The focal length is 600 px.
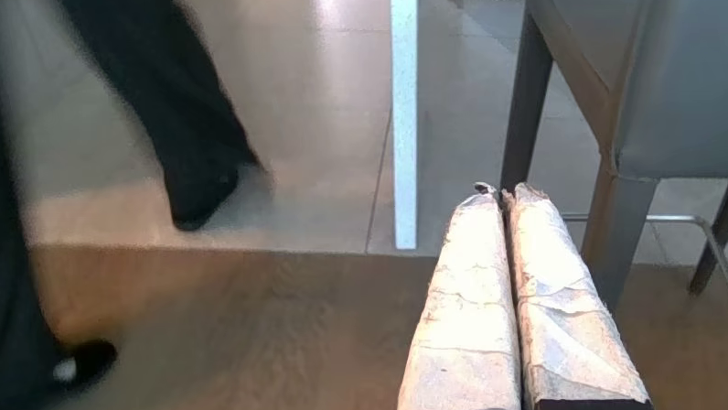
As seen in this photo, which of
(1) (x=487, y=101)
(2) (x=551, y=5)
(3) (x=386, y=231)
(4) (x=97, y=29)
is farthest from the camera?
(1) (x=487, y=101)

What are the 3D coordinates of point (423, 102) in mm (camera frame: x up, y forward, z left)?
(285, 1674, -172)

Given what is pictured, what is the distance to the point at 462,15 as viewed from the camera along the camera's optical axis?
221.4 centimetres

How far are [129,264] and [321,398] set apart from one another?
0.480m

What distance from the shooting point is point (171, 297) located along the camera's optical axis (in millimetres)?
1091

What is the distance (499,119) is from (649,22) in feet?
4.056

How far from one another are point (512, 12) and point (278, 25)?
85.9 centimetres

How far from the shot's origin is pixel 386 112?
1631 millimetres

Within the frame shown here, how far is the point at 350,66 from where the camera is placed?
1864mm

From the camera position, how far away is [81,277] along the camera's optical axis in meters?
1.140

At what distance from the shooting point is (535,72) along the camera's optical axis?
0.782 meters

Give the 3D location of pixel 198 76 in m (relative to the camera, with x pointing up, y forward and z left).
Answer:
(0.219, 1.091, 0.277)

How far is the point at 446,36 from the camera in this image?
6.754ft

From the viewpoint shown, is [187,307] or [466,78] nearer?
[187,307]

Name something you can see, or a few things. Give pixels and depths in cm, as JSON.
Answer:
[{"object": "wooden floor", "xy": [229, 383], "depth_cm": 94.4}]

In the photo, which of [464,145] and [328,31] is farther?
[328,31]

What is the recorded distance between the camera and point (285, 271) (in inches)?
44.64

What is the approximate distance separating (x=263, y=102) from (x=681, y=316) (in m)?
1.195
